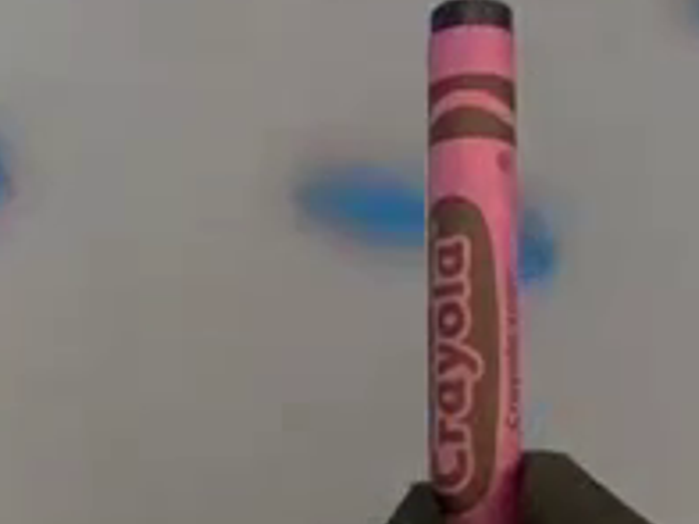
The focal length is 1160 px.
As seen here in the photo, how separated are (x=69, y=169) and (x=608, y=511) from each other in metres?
0.151

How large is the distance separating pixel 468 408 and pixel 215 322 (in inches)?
5.01

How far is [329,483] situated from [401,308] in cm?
3.6

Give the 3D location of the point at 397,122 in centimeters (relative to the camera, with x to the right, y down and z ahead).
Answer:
(0.9, -2.7, 22.4)

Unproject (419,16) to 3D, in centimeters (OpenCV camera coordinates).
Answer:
(1.3, -4.7, 22.5)

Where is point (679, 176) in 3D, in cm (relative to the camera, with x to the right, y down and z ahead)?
(6.5, -1.7, 23.0)

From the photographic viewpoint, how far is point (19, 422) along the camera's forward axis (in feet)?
0.706

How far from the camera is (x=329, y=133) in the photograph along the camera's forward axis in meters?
0.223

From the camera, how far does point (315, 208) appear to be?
8.75 inches

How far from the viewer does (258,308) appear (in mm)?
221

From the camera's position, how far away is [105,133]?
0.219 metres

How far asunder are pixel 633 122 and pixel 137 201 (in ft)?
0.320

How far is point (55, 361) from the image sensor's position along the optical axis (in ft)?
0.710

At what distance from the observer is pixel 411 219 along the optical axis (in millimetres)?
224

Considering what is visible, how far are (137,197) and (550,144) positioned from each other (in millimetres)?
81

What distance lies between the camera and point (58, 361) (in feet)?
0.710

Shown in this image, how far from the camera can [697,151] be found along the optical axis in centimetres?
23.0
